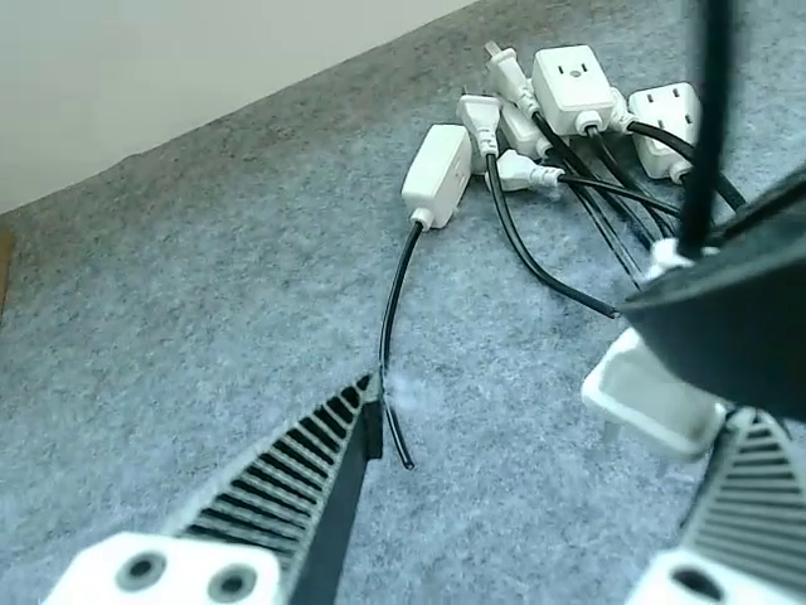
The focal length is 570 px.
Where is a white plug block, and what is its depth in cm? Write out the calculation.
Position in the image: (569, 81)
Edges: (538, 99), (607, 80)
Size in pixels = sqrt((607 - 538)**2 + (99 - 80)**2) = 72 px
Real size ~ 3.7 cm
Distance from the camera = focal length * real size / size in pixels = 570 * 3.7 / 72 = 29.3 cm
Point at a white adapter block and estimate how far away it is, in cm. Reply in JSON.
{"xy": [437, 177], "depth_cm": 32.0}
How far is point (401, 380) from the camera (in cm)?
27.2
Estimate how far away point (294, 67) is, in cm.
46.1
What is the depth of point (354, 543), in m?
0.228
